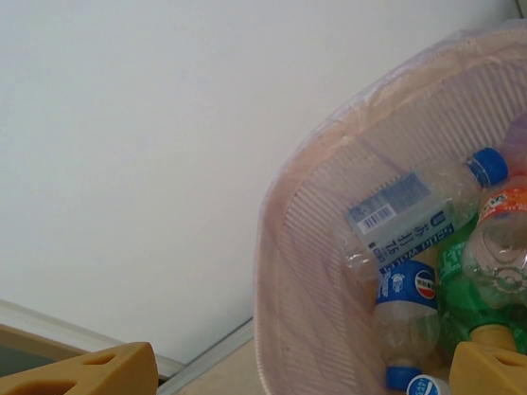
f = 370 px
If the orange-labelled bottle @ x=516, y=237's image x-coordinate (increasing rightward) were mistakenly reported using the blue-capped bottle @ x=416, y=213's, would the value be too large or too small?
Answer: Too small.
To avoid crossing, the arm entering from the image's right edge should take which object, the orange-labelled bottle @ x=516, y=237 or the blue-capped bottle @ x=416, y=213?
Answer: The orange-labelled bottle.
